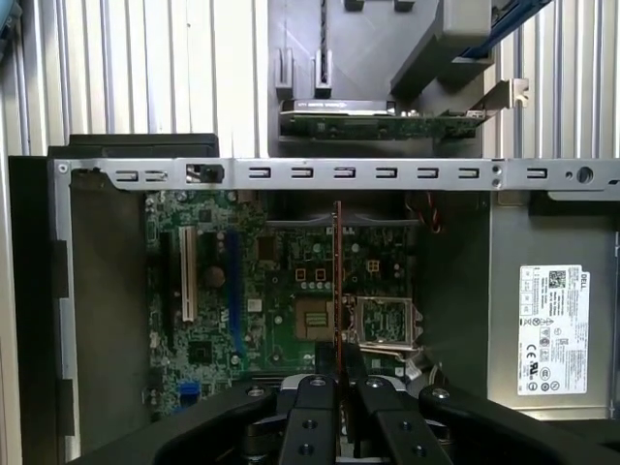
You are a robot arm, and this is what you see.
Input: How much farther from the viewer is pixel (x=198, y=259) than pixel (x=195, y=153)? Use a full sentence.
Output: With pixel (x=195, y=153) set to zero depth, pixel (x=198, y=259) sits at 14.2 cm.
